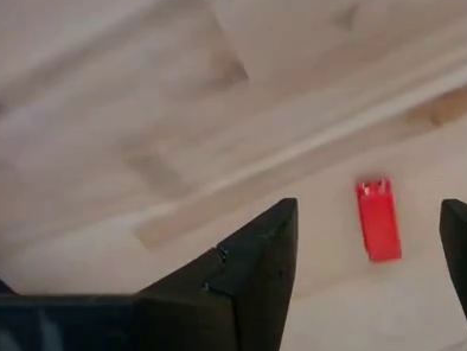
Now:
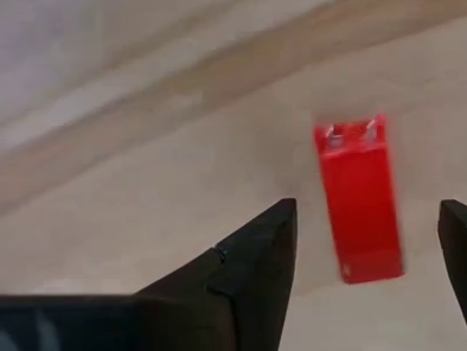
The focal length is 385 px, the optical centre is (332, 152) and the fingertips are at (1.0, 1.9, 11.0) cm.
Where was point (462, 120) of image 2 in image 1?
[431, 180]
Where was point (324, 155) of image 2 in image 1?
[360, 198]
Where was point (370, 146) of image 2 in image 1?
[383, 194]
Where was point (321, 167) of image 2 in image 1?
[358, 204]
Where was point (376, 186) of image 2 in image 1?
[387, 214]
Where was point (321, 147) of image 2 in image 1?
[359, 194]
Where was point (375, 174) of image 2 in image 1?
[386, 208]
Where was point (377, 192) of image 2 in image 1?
[387, 217]
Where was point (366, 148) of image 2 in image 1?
[381, 196]
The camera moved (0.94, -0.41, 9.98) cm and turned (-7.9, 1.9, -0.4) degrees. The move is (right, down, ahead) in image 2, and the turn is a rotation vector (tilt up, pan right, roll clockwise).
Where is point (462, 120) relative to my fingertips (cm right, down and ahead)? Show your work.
In image 1: (431, 180)
Lens distortion: small
Corrected for the turn = (431, 180) rotated by (7.9, -1.9, 0.4) degrees = (417, 127)
Disparity in x = 417 - 462 = -45 px
Pixels from centre = 417 - 332 = 85 px
Depth = (focal length × move right - pixels from centre × move ahead) / disparity = (385 × 0.94 - 85 × 9.98) / (-45) = (361.9 - 848.3) / (-45) = -486.4 / (-45) = 10.8 cm
Right of the camera = (x - centre x) × depth / focal length = (462 - 332) × 10.8 / 385 = 3.6 cm
Down from the camera = (y - centre y) × depth / focal length = (120 - 152) × 10.8 / 385 = -0.9 cm
From the fingertips = (right, down, depth) - fingertips = (3.6, -0.9, 10.8) - (1.0, 1.9, 11.0) = (2.6, -2.8, -0.2) cm
Is that point where the fingertips would close? no
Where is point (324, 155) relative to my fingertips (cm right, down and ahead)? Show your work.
In image 1: (360, 198)
Lens distortion: small
Corrected for the turn = (360, 198) rotated by (7.9, -1.9, 0.4) degrees = (347, 145)
Disparity in x = 347 - 324 = 23 px
Pixels from centre = 347 - 332 = 15 px
Depth = (focal length × move right - pixels from centre × move ahead) / disparity = (385 × 0.94 - 15 × 9.98) / 23 = (361.9 - 149.7) / 23 = 212.2 / 23 = 9.2 cm
Right of the camera = (x - centre x) × depth / focal length = (324 - 332) × 9.2 / 385 = -0.2 cm
Down from the camera = (y - centre y) × depth / focal length = (155 - 152) × 9.2 / 385 = 0.1 cm
From the fingertips = (right, down, depth) - fingertips = (-0.2, 0.1, 9.2) - (1.0, 1.9, 11.0) = (-1.2, -1.8, -1.8) cm
Is that point where the fingertips would close? no
